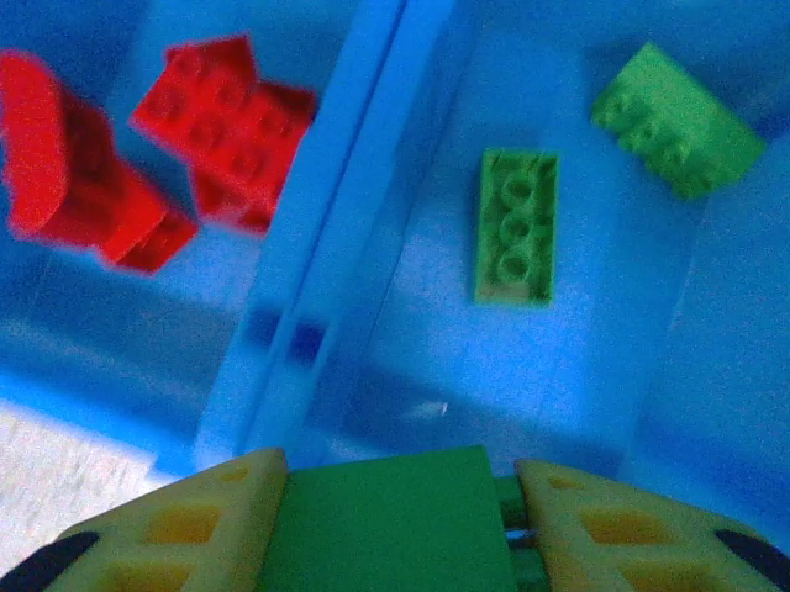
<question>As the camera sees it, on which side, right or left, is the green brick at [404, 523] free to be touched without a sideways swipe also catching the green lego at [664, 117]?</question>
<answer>Left.</answer>
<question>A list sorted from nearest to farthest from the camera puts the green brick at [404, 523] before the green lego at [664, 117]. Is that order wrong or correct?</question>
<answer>Correct.</answer>
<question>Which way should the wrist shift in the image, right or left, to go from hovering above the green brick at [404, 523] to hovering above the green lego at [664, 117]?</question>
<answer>Right.</answer>
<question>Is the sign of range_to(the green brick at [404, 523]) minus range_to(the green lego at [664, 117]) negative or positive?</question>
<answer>Negative.</answer>
